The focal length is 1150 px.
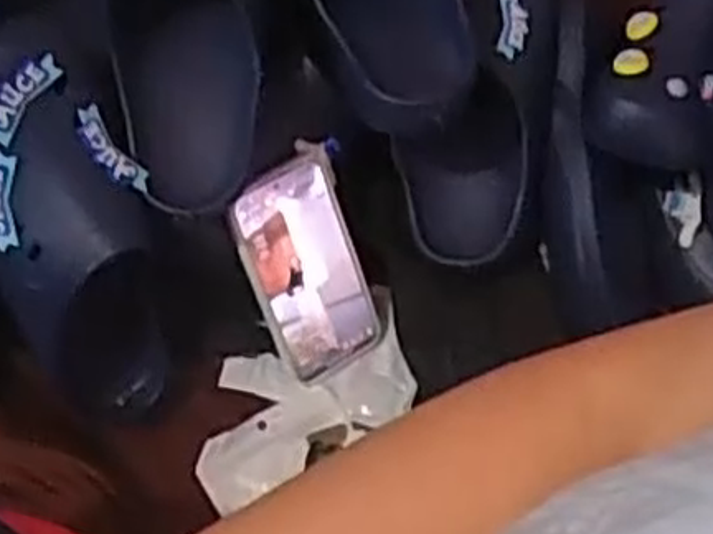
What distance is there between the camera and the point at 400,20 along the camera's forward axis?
79.9 centimetres

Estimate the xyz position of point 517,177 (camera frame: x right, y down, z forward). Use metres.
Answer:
(0.120, -0.067, 0.869)

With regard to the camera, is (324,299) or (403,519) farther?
(324,299)

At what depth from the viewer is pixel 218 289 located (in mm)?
856

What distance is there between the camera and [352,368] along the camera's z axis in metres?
0.901

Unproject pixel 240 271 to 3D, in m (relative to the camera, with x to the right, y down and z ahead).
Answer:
(-0.086, 0.003, 0.852)

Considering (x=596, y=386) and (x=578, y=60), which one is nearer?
(x=596, y=386)

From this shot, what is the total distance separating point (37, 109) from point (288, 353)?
273 mm

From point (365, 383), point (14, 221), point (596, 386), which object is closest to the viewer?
point (596, 386)

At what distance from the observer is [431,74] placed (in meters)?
0.826

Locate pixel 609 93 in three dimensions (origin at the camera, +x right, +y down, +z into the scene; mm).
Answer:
(181, -125, 835)

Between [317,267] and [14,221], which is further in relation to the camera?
[317,267]

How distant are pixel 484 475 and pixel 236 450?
462 millimetres

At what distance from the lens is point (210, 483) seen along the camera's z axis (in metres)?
0.840

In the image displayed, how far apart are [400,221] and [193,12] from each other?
0.226m

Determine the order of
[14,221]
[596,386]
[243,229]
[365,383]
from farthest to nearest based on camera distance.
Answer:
[365,383]
[243,229]
[14,221]
[596,386]

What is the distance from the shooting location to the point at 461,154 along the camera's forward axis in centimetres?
85.9

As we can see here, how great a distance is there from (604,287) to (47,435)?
0.431 metres

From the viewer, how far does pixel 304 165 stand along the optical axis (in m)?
0.824

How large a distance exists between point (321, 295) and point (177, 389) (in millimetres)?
129

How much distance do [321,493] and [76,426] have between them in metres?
0.438

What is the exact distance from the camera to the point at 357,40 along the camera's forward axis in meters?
0.806

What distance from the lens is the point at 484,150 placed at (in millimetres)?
857
